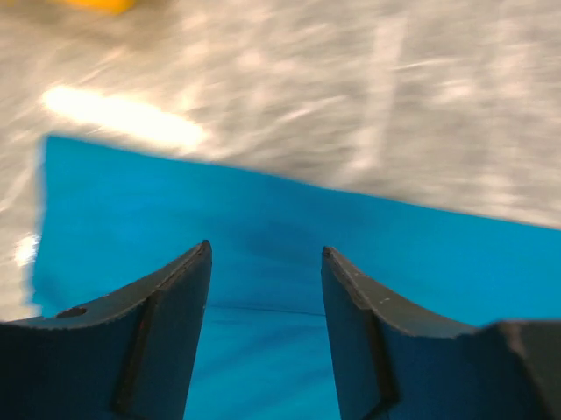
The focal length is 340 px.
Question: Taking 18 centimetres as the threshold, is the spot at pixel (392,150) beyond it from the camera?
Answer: Yes

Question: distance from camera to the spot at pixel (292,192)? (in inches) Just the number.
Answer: 9.0

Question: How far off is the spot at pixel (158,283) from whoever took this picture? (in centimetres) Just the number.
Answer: 9.7

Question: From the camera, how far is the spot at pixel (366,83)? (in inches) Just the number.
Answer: 9.0

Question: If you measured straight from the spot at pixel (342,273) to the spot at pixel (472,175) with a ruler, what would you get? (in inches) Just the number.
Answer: 7.9

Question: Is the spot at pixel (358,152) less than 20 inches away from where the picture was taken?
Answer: Yes

